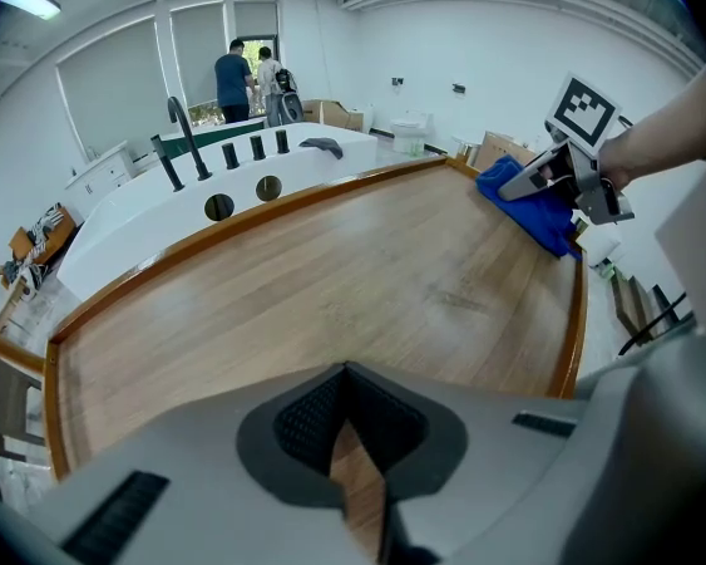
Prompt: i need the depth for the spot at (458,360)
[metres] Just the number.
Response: 0.117

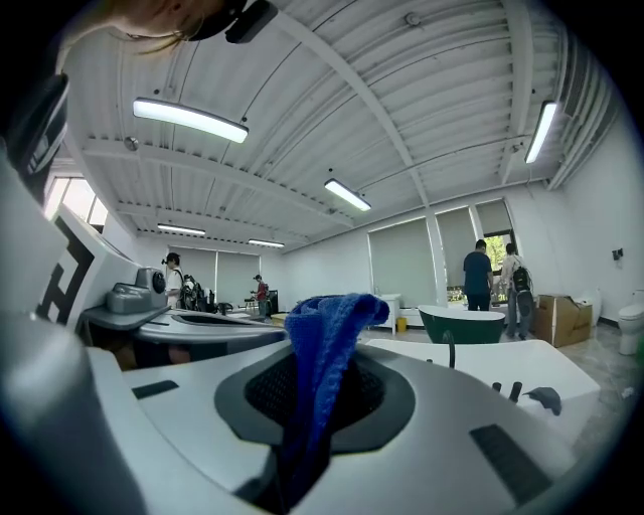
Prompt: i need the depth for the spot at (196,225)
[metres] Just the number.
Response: 3.274

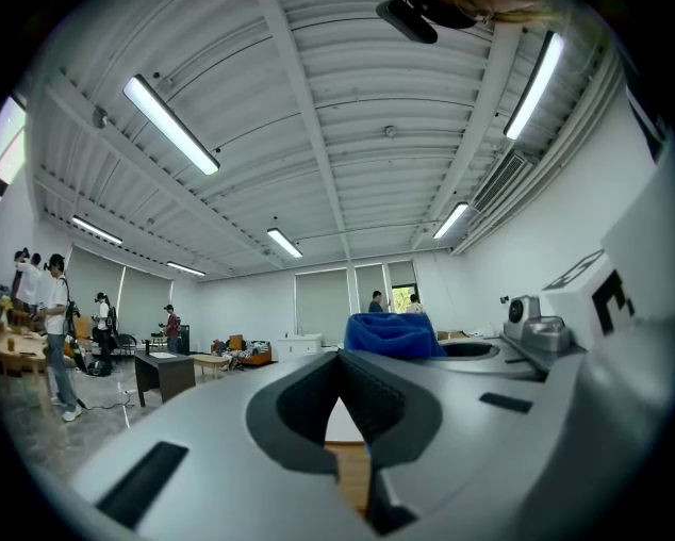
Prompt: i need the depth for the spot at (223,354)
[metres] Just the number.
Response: 3.325

